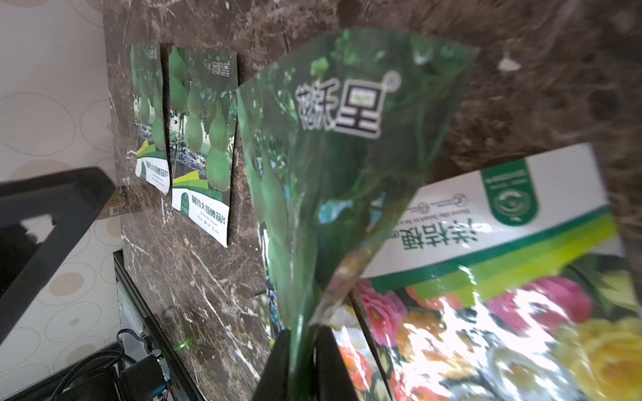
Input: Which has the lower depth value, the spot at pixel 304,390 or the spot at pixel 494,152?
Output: the spot at pixel 304,390
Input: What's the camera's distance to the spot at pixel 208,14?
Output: 22.1 cm
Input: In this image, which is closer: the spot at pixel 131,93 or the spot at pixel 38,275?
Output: the spot at pixel 38,275
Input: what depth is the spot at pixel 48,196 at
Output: 10.5 cm
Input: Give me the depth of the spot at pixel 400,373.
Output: 16.3 cm
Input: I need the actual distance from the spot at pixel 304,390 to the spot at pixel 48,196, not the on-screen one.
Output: 13.2 cm
